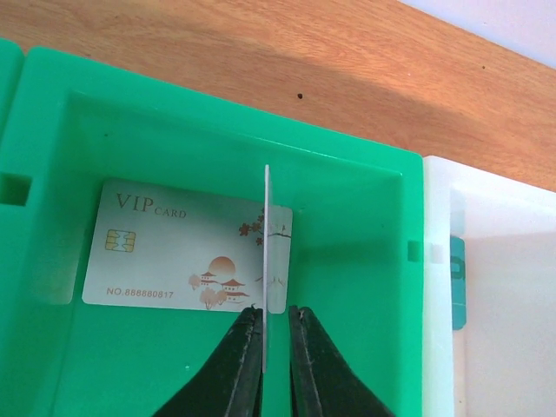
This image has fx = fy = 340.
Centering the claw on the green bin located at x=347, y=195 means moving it 2.8 cm right and 1.6 cm up.
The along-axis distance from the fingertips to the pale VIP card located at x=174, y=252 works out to 5.6 cm.
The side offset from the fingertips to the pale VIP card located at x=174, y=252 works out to 4.7 cm left.
